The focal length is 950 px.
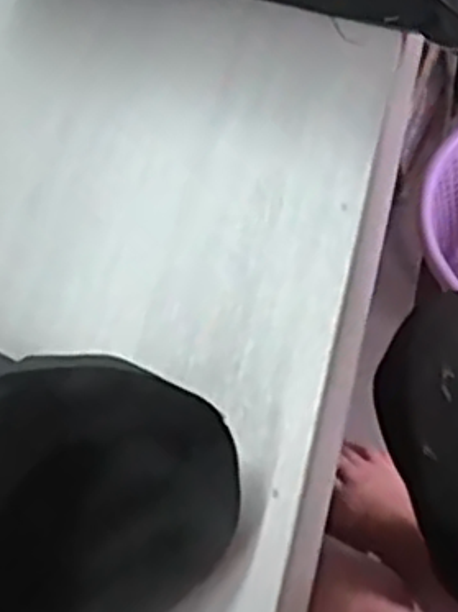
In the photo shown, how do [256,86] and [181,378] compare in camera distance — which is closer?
[181,378]

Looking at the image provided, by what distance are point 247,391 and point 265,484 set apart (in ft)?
0.145

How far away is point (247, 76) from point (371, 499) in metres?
0.507

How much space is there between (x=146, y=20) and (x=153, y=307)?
18.7 centimetres

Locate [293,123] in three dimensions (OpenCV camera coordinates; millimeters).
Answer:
(35, -101, 517)

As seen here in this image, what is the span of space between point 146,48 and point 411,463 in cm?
30.2

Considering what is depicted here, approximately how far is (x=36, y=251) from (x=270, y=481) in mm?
173

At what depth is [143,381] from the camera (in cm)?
39.8

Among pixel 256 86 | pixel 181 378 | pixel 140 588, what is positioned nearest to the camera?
pixel 140 588

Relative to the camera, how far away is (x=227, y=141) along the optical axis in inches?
20.55

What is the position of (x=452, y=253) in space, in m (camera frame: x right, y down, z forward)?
(0.294, -0.068, 1.230)

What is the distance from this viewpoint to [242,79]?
1.753 feet

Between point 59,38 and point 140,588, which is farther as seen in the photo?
point 59,38

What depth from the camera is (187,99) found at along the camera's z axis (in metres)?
0.536

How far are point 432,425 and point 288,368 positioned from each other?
142mm

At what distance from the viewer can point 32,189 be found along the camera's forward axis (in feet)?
1.727

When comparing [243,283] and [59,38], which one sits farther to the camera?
[59,38]

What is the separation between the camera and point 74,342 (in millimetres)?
476

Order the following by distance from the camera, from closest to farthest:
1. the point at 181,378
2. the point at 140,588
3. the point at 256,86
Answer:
the point at 140,588
the point at 181,378
the point at 256,86

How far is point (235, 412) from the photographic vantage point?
0.452 m

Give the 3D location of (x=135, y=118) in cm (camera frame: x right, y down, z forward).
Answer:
(-5.3, -10.6, 53.6)

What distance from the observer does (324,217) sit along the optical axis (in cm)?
49.4

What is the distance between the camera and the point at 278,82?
52.9 cm
